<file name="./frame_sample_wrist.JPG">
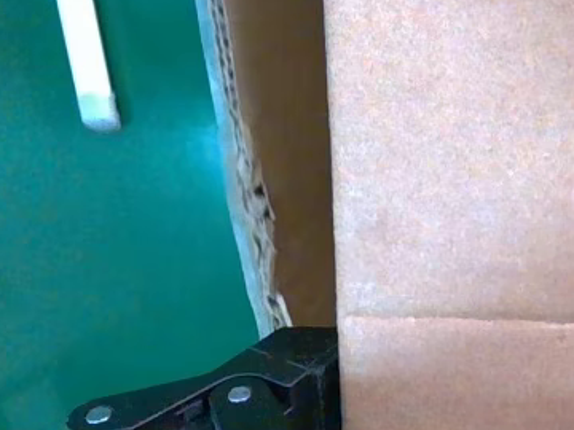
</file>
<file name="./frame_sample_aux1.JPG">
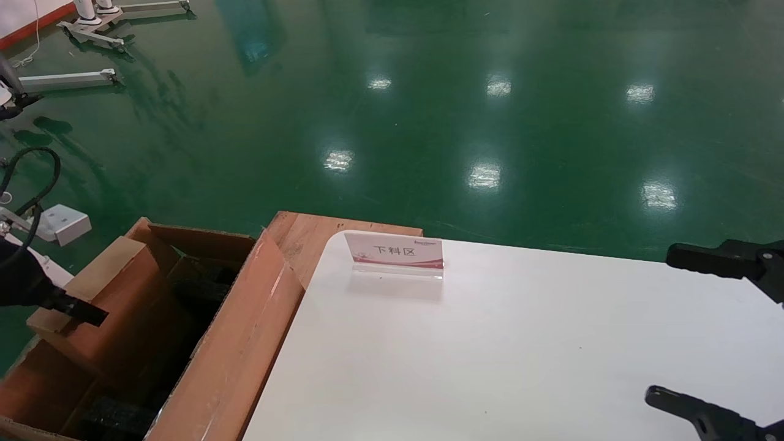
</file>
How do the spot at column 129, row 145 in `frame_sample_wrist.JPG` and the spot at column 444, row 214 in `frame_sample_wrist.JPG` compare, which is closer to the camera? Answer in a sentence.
In the depth comparison of the spot at column 129, row 145 in `frame_sample_wrist.JPG` and the spot at column 444, row 214 in `frame_sample_wrist.JPG`, the closer one is the spot at column 444, row 214 in `frame_sample_wrist.JPG`.
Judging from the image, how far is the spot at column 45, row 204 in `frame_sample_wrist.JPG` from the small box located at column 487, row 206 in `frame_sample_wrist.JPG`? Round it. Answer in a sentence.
A string stretched from the spot at column 45, row 204 in `frame_sample_wrist.JPG` to the small box located at column 487, row 206 in `frame_sample_wrist.JPG` would measure 144 cm.
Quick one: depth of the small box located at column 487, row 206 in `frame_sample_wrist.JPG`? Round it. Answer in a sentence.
The camera is separated from the small box located at column 487, row 206 in `frame_sample_wrist.JPG` by 12 cm.
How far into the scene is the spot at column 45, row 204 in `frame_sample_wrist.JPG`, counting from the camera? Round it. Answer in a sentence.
The estimated depth of the spot at column 45, row 204 in `frame_sample_wrist.JPG` from the camera is 147 cm.
